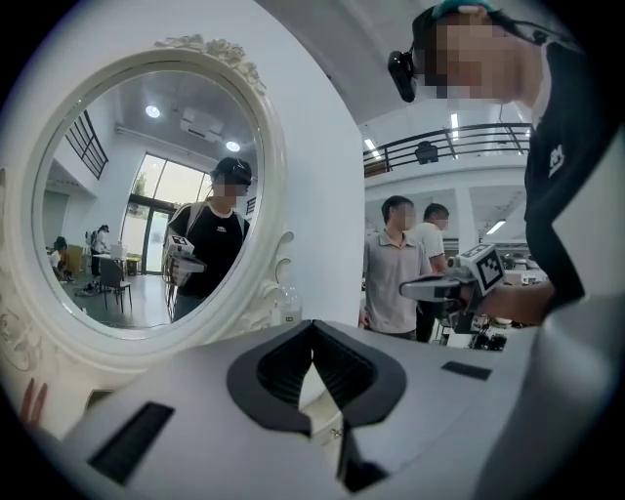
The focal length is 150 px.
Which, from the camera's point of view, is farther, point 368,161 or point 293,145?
point 368,161

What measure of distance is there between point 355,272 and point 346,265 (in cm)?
12.1

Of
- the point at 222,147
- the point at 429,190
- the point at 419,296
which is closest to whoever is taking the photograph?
the point at 419,296

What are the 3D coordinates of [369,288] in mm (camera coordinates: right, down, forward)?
(313, 218, 764)

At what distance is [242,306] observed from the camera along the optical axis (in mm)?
247

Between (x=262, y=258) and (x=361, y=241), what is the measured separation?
2.034ft

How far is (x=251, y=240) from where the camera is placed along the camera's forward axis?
0.895ft

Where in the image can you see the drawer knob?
[334,434]

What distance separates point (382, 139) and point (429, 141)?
1778 mm

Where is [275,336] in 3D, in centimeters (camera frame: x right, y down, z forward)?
(-2.2, 5.4, 8.2)

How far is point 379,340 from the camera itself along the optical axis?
0.073 m

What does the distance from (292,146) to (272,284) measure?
0.385 meters

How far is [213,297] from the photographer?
225 millimetres

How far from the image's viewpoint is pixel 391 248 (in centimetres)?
69.6

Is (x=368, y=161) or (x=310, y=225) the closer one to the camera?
(x=310, y=225)

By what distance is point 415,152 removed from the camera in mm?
2155

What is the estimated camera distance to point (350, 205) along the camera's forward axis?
0.669 m

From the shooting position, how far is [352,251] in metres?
0.684
